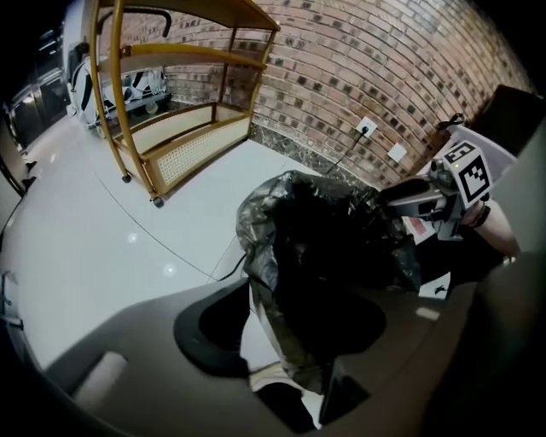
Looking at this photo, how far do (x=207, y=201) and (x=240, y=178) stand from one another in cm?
18.4

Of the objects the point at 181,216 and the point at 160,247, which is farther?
the point at 181,216

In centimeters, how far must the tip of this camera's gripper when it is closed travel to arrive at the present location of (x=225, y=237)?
33.6

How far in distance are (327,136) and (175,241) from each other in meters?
0.861

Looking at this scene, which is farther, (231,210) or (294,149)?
(294,149)

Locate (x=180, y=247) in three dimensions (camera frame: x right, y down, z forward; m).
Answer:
(-0.289, 0.095, 0.334)

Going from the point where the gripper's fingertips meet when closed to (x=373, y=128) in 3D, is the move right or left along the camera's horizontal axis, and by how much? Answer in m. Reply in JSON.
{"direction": "right", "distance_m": 0.501}

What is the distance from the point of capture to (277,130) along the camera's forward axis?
0.703m

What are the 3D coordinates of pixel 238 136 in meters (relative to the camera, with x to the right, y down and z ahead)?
(-0.205, -0.443, 0.627)

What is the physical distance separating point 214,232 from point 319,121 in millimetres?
749

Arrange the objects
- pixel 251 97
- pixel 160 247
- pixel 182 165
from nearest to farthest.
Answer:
pixel 160 247 → pixel 182 165 → pixel 251 97

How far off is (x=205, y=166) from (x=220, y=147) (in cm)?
11.7

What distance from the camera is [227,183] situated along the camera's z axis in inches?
20.51

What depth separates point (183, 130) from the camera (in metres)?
0.540

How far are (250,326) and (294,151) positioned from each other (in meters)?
0.876

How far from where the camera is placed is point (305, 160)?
0.780m

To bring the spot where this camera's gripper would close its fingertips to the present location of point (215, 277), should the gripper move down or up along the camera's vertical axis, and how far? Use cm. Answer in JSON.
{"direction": "down", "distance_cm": 12.0}

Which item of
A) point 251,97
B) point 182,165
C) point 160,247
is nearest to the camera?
point 160,247

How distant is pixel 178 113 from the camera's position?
448 millimetres

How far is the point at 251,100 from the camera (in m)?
0.575

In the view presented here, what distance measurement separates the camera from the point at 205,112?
1.944 ft

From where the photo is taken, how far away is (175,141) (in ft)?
0.996

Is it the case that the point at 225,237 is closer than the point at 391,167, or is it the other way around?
the point at 225,237

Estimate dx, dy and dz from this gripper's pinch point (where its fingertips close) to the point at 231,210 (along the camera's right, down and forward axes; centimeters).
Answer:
(-17.0, -7.6, 34.9)

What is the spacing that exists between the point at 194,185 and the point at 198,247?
0.262m

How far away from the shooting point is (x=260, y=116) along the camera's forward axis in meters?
0.669

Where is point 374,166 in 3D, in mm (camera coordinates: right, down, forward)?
(597, -308, 644)
